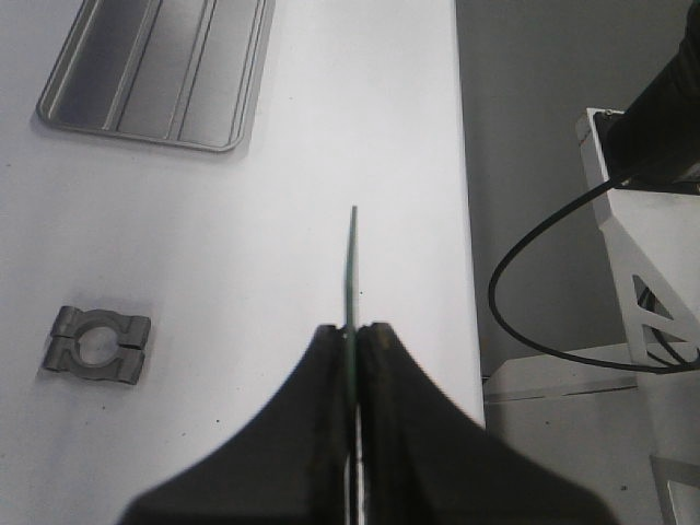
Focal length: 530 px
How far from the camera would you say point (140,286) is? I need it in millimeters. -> 346 millimeters
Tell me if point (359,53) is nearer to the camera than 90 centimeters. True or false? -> true
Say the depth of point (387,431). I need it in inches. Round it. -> 3 inches
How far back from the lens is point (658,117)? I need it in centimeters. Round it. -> 41 centimeters
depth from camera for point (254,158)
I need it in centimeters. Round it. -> 41 centimeters
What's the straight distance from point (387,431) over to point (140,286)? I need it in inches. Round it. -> 12 inches
